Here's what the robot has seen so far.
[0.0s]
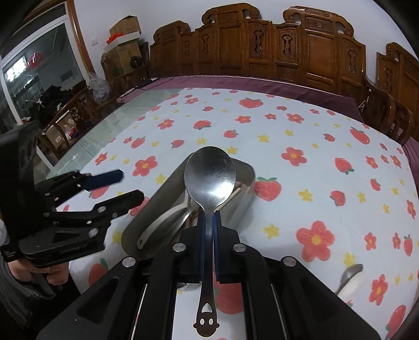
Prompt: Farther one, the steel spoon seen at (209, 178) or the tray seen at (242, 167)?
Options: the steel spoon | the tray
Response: the tray

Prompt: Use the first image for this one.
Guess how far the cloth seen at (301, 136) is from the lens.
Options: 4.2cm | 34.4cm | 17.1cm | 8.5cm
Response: 34.4cm

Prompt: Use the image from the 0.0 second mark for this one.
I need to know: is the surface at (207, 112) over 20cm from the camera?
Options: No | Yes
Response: Yes

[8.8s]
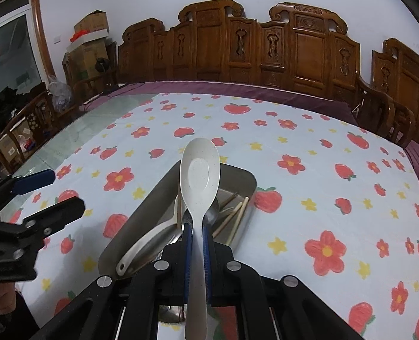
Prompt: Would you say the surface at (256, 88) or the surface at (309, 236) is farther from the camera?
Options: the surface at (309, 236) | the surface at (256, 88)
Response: the surface at (256, 88)

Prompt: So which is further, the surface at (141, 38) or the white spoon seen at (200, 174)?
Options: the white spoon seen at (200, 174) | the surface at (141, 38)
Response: the surface at (141, 38)

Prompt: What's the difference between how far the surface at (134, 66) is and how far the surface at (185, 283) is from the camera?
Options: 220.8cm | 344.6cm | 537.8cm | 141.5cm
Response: 141.5cm

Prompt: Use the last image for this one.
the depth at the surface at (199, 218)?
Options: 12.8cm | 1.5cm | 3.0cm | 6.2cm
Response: 12.8cm

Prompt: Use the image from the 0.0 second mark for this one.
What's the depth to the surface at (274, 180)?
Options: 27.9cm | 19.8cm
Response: 27.9cm

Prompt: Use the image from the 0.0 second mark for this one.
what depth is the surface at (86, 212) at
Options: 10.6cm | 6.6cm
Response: 10.6cm

